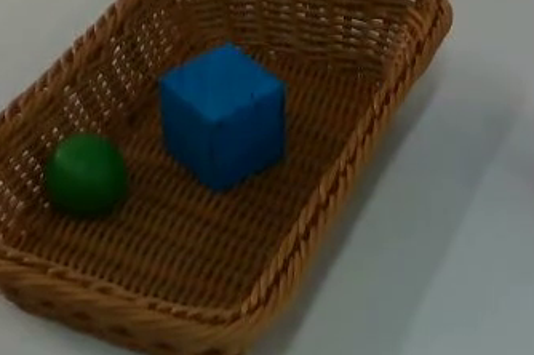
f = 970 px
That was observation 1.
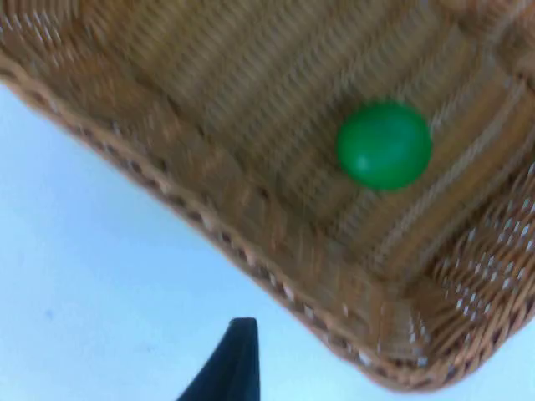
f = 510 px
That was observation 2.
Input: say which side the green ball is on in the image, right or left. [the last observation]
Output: right
